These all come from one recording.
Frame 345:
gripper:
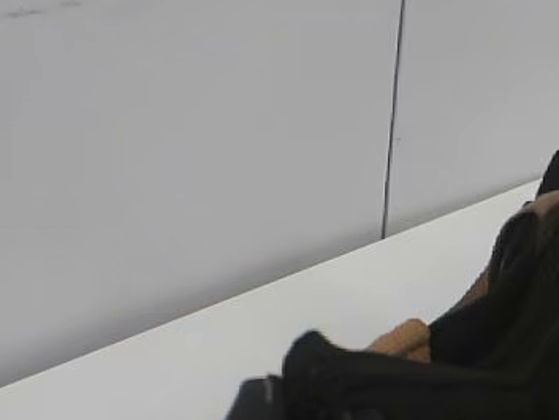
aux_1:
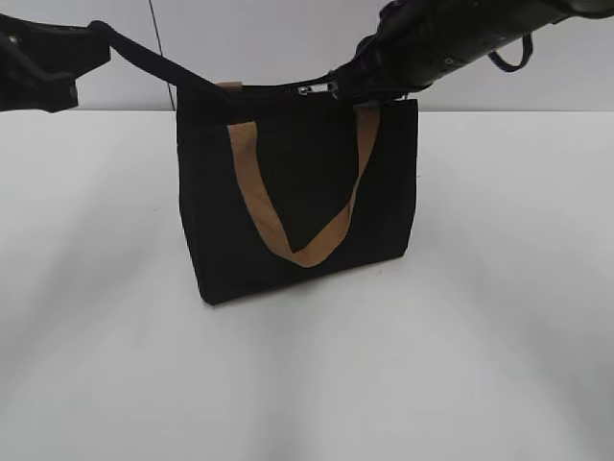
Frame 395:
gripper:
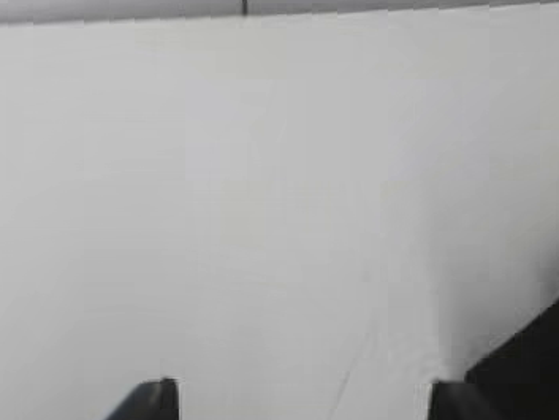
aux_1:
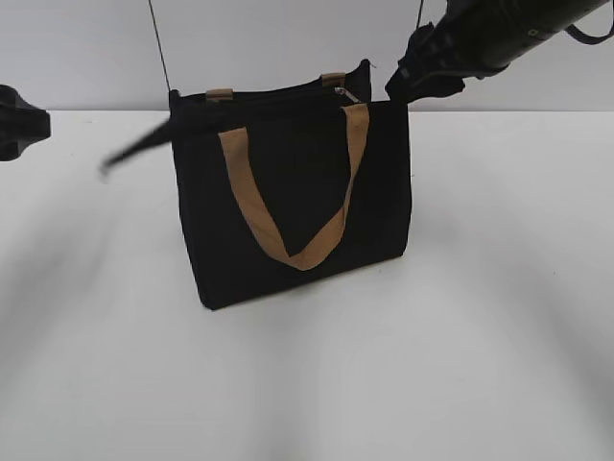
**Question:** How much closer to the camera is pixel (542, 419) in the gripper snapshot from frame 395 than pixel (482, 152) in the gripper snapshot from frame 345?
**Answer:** 419mm

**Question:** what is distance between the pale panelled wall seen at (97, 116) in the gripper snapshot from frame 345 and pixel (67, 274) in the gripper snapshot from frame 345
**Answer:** 109mm

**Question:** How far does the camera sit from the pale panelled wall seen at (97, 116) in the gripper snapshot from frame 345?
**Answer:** 470mm

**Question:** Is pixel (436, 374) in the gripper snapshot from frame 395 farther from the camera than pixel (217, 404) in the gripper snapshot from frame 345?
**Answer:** No

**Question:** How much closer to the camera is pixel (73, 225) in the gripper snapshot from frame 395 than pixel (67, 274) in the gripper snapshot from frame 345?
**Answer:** 135mm

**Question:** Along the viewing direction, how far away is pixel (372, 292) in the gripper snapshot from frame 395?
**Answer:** 356mm

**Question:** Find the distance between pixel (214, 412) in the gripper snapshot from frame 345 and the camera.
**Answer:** 472mm

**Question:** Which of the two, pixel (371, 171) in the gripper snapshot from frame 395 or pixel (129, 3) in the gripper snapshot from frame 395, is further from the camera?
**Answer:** Pixel (129, 3) in the gripper snapshot from frame 395

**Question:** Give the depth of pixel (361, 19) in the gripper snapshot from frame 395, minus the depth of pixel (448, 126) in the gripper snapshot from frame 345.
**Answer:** -176mm

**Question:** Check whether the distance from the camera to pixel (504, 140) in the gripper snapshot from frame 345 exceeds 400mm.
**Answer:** Yes

